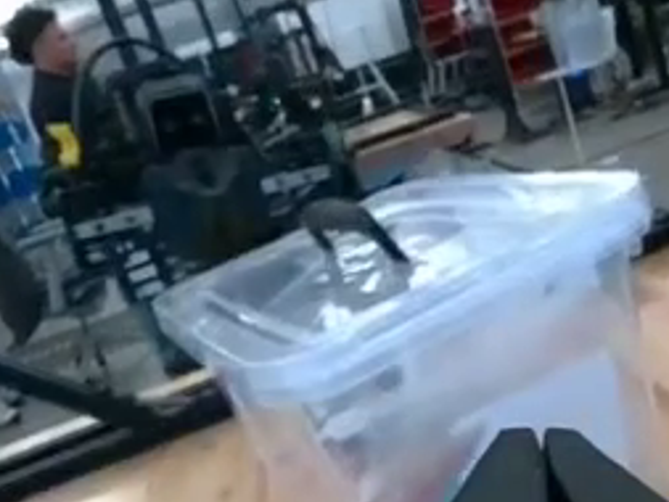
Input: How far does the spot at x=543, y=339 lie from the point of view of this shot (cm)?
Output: That's 35.9cm.
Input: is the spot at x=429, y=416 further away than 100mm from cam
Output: yep
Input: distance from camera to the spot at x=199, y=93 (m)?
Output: The spot at x=199, y=93 sits about 0.622m away.
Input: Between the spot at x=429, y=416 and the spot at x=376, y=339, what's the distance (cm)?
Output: Straight line: 4.7cm.
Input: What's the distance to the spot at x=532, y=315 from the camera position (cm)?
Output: About 35.4cm.
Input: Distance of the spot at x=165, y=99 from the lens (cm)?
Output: Roughly 61.8cm from the viewpoint.
